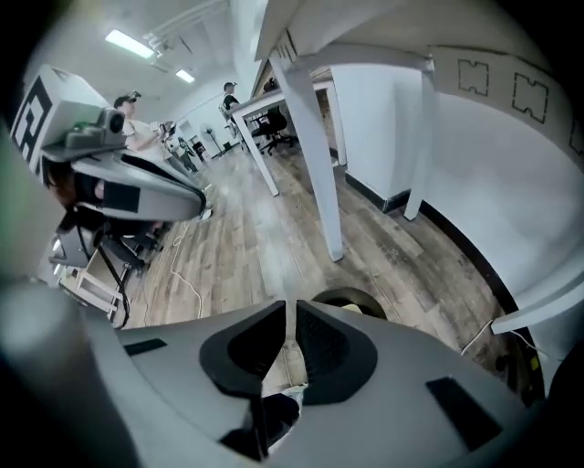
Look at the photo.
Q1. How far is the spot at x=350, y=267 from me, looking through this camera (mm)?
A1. Roughly 615 millimeters.

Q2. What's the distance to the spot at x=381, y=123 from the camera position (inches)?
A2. It's 18 inches away.

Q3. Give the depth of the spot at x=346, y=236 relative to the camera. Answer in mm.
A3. I'd estimate 728 millimeters.

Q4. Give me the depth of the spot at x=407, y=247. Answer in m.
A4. It's roughly 0.56 meters from the lens.

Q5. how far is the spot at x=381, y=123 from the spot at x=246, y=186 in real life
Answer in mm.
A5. I'd say 1508 millimeters.

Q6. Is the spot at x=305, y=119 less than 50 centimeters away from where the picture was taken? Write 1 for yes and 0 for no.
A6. 1

